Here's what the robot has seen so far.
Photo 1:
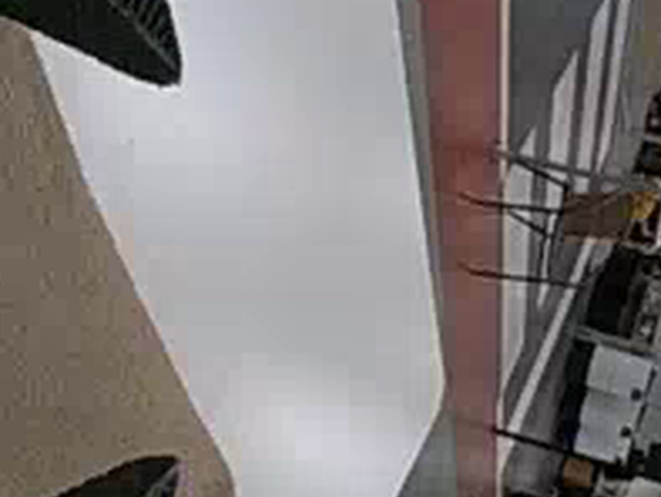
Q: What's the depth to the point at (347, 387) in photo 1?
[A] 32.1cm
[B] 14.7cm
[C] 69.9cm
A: C
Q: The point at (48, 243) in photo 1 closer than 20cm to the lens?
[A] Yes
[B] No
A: B
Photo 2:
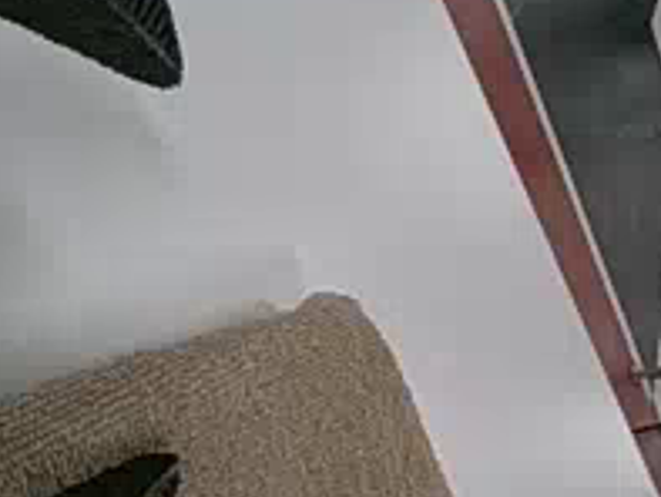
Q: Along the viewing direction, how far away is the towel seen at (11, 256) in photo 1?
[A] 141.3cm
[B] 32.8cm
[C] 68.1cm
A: B
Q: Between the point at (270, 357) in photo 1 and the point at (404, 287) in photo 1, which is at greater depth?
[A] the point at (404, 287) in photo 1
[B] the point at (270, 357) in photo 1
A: A
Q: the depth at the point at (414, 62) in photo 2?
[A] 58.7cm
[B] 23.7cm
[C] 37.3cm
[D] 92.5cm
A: C
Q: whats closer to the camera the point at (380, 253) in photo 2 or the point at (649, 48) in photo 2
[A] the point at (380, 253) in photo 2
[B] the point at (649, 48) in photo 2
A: A
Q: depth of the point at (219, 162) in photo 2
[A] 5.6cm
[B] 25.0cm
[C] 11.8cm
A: B
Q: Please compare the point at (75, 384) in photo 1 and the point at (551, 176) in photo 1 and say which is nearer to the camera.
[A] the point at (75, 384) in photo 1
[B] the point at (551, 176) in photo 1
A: A
